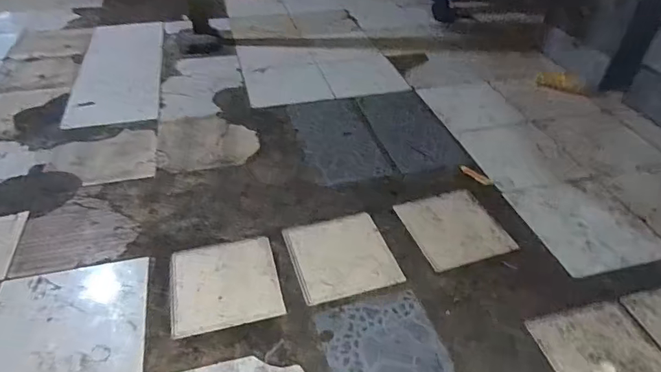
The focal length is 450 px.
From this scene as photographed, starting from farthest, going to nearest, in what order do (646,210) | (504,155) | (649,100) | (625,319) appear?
(649,100) > (504,155) > (646,210) > (625,319)

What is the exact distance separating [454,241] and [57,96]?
193.6 centimetres

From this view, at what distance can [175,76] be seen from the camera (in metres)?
2.360

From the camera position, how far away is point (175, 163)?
175.2 cm

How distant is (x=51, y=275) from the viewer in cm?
131.1

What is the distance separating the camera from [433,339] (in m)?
1.162

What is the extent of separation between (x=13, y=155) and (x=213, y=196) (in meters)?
0.880

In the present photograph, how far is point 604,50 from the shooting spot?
2.240 metres

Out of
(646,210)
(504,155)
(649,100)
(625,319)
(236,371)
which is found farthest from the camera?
(649,100)

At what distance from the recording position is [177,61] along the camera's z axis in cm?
251.5

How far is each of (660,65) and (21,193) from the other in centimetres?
270.9

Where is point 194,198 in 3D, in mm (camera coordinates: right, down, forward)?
(-489, 45, 1596)

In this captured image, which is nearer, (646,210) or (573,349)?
(573,349)

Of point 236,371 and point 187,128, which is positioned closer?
point 236,371

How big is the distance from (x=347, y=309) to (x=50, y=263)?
2.975 feet

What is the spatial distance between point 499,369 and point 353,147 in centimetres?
100.4

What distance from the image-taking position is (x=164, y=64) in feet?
8.156

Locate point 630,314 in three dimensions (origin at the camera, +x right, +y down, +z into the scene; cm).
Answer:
(83.4, 35.8, 123.9)

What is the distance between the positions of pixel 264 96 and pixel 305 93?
20.5cm

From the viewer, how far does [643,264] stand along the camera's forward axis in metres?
1.351

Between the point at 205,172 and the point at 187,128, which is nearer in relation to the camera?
the point at 205,172

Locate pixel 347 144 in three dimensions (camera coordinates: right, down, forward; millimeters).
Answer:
(68, -170, 1844)

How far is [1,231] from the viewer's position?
1.443 m
